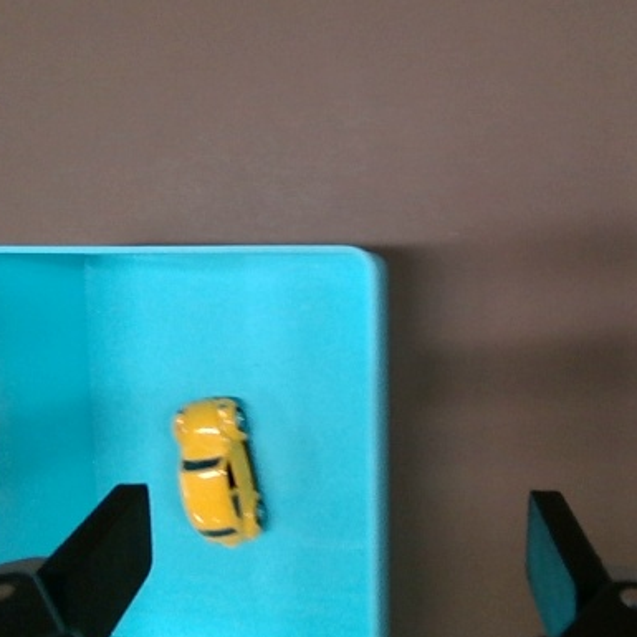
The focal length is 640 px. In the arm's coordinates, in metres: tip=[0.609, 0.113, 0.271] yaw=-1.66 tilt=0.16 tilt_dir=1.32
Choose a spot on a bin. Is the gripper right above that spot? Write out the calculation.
Bin: pixel (373, 379)
Spot straight below the gripper: (429, 350)
Gap right in the picture ≈ -0.022 m
Gap up in the picture ≈ 0.000 m
Picture right, in the arm's axes = (cos(yaw), sin(yaw)) = (cos(-1.66), sin(-1.66)) = (-0.089, -0.996)
Picture up, in the arm's axes = (-sin(yaw), cos(yaw)) = (0.996, -0.089)
Move = gap right × picture right + gap up × picture up = -0.022 × (-0.089, -0.996) + 0.000 × (0.996, -0.089) = (0.002, 0.022) m
New position = tip + move = (0.609, 0.113) + (0.002, 0.022) = (0.611, 0.135) m
Length of the move = √(0.002² + 0.022²) = 0.022 m
Lined up (within 0.02 m)? 0.022 ≥ 0.02, so no
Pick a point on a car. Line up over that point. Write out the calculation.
Car: pixel (214, 470)
Spot straight below the gripper: (429, 350)
Gap right in the picture ≈ -0.144 m
Gap up in the picture ≈ -0.078 m
Picture right, in the arm's axes = (cos(yaw), sin(yaw)) = (cos(-1.66), sin(-1.66)) = (-0.089, -0.996)
Picture up, in the arm's axes = (-sin(yaw), cos(yaw)) = (0.996, -0.089)
Move = gap right × picture right + gap up × picture up = -0.144 × (-0.089, -0.996) + (-0.078) × (0.996, -0.089) = (-0.065, 0.150) m
New position = tip + move = (0.609, 0.113) + (-0.065, 0.150) = (0.544, 0.263) m
Length of the move = √((-0.065)² + 0.150²) = 0.163 m
Lined up before moving (within 0.02 m)? 0.163 ≥ 0.02, so no
